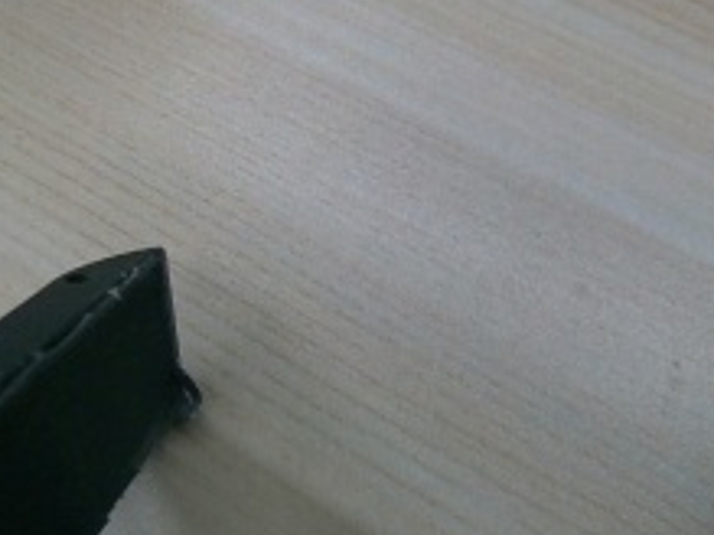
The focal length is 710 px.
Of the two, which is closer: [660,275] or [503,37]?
[660,275]

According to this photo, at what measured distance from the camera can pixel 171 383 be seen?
3.49 inches

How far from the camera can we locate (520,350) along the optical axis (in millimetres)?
99

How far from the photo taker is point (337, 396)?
0.329ft

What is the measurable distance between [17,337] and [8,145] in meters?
0.070

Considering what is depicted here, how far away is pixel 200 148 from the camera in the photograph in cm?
12.0

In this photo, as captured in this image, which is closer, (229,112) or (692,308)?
(692,308)

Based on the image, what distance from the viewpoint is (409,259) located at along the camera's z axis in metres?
0.107

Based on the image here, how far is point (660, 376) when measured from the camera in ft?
0.310

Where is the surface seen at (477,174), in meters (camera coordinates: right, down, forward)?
(0.019, -0.015, 0.111)

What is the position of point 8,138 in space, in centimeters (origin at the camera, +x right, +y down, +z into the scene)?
(-5.7, -2.2, 12.6)

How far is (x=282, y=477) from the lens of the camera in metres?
0.097

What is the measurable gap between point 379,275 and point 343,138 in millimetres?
25

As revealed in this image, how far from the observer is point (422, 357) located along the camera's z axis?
101 millimetres

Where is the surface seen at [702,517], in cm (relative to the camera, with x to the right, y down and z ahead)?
(4.4, 3.2, 8.7)

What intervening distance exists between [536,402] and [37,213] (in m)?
0.082

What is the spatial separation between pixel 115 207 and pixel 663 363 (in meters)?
0.086

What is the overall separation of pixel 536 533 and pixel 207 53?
0.095m

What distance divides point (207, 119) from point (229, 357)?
0.138 ft

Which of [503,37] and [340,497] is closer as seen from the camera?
[340,497]

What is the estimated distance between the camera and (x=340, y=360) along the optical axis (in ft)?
0.335
